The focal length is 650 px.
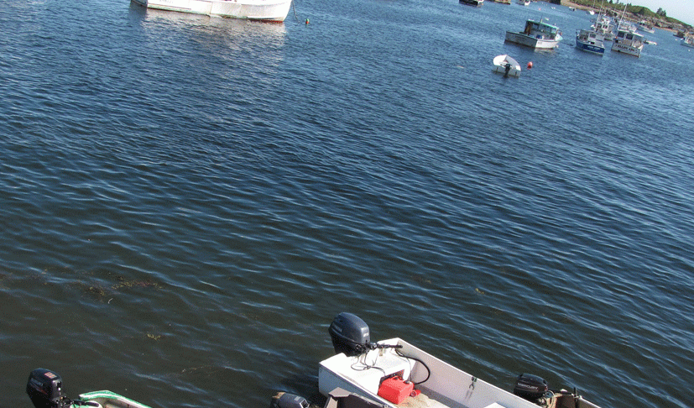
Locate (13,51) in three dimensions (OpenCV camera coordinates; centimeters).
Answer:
(-1957, -895, 3758)

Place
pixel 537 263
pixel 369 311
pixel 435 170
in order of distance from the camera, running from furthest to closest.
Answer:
1. pixel 435 170
2. pixel 537 263
3. pixel 369 311

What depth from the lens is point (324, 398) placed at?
15.4m

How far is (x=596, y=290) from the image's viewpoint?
23506 mm

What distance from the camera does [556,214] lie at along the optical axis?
1164 inches

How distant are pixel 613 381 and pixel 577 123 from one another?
34.3 metres

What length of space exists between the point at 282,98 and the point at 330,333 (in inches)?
1020

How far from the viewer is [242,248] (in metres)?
21.0

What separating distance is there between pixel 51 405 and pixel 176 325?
517 cm

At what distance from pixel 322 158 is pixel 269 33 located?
3371 centimetres

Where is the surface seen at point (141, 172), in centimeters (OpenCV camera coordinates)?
(-805, -123, 2521)

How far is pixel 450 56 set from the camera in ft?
227

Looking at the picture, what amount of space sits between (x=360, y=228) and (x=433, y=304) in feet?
16.2

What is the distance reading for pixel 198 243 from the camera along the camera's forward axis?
2078cm

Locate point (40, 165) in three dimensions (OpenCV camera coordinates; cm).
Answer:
(-1140, -142, 2387)

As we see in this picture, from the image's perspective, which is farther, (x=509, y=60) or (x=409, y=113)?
(x=509, y=60)

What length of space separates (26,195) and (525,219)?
1965cm

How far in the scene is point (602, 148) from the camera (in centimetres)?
4337

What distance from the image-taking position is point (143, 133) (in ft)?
96.4

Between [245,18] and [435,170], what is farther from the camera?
[245,18]

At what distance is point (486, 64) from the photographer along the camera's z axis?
69.4 meters

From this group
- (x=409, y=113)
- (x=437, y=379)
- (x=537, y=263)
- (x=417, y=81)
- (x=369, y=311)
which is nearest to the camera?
(x=437, y=379)
